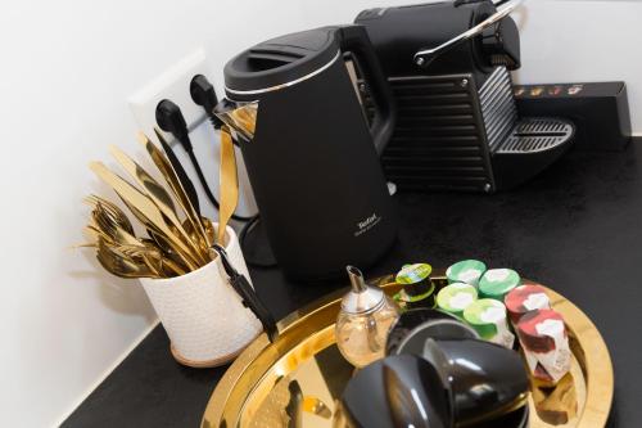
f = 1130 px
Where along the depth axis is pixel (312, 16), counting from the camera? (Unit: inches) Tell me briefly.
It's roughly 55.8 inches from the lens.

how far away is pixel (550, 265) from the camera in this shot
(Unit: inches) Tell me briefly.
The camera is 44.2 inches from pixel (550, 265).

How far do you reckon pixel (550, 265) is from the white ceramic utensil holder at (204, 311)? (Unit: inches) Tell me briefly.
Around 13.6 inches.

